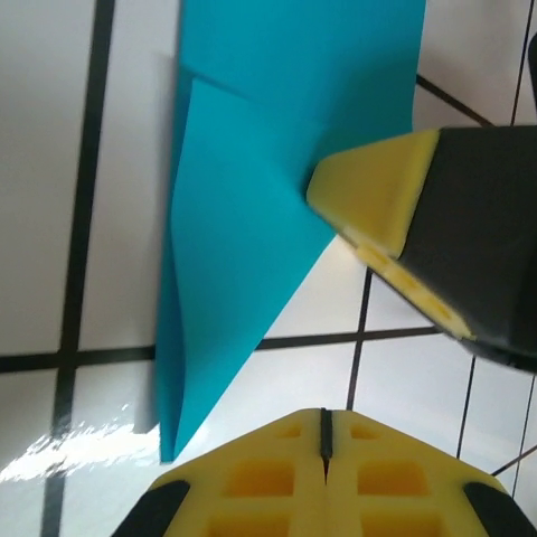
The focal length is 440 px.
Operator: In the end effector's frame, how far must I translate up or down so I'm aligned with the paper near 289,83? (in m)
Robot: It's 0.064m up in the gripper's frame.
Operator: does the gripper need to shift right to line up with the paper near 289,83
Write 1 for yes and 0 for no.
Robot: 0
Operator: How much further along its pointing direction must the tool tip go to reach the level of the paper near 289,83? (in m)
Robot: About 0.070m, forward only.
